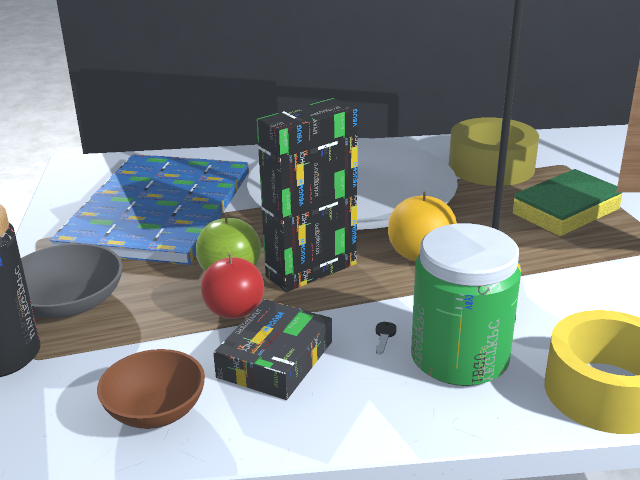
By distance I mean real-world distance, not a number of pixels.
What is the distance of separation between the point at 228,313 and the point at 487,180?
1.390 ft

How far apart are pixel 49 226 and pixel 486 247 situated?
1.771 feet

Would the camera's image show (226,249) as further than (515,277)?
Yes

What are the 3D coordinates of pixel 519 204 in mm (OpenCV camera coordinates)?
(233, -41, 956)

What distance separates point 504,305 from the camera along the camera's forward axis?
666 mm

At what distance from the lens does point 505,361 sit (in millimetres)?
705

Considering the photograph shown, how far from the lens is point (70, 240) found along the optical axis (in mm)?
904

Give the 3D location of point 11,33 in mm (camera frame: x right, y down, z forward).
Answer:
(-1492, -999, 3962)

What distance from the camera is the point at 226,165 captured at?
3.507 ft

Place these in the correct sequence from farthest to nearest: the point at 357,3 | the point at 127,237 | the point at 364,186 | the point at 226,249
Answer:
the point at 357,3
the point at 364,186
the point at 127,237
the point at 226,249

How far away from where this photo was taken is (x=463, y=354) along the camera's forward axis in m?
0.68

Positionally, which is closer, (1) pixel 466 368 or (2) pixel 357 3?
(1) pixel 466 368

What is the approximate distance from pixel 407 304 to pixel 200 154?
45.1 centimetres

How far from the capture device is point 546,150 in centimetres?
113.2

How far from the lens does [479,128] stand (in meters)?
1.10

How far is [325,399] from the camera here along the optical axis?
693mm

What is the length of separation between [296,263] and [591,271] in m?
0.31
